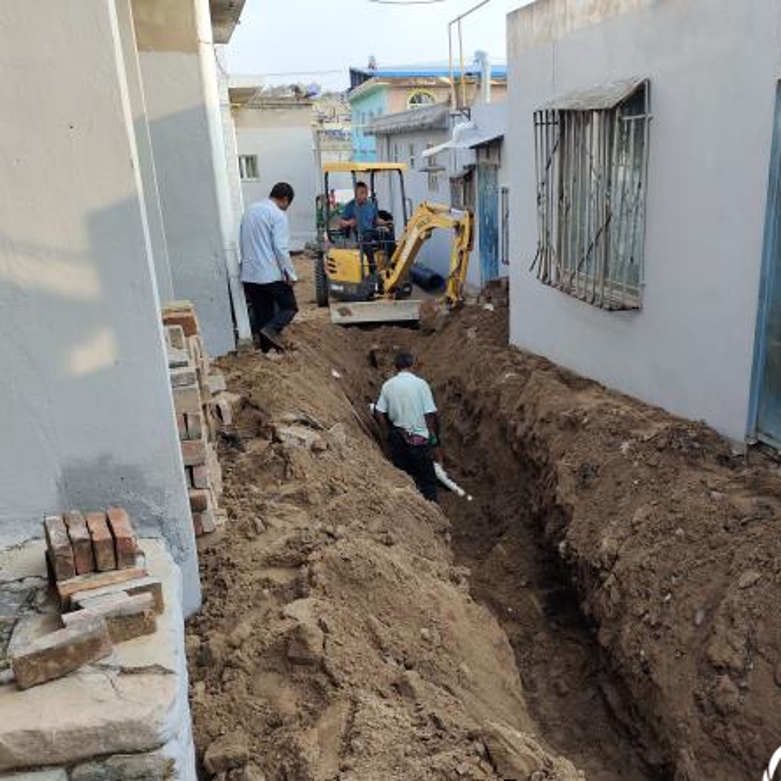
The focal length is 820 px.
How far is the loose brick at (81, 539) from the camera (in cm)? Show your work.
Edges: (73, 511), (87, 574)
Physical span ~ 23.5 cm
Span in the image = sqrt((87 - 73)**2 + (574 - 511)**2) = 65 px
Distance = focal length * physical span / span in the image = 820 * 23.5 / 65 = 296.5 cm
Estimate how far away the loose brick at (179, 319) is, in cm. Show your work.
Edges: (162, 319), (196, 319)
Physical span ~ 22.8 cm
Span in the image = 196 - 162 = 34 px
Distance = focal length * physical span / span in the image = 820 * 22.8 / 34 = 549.9 cm
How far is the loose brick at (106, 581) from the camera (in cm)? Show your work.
Edges: (56, 592), (144, 566)
Physical span ~ 33.0 cm
Span in the image = sqrt((144 - 56)**2 + (592 - 566)**2) = 92 px
Distance = focal length * physical span / span in the image = 820 * 33.0 / 92 = 294.1 cm
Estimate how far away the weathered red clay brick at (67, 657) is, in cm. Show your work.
Edges: (12, 675), (109, 634)
Physical span ~ 33.5 cm
Span in the image = sqrt((109 - 12)**2 + (675 - 634)**2) = 105 px
Distance = focal length * physical span / span in the image = 820 * 33.5 / 105 = 261.6 cm
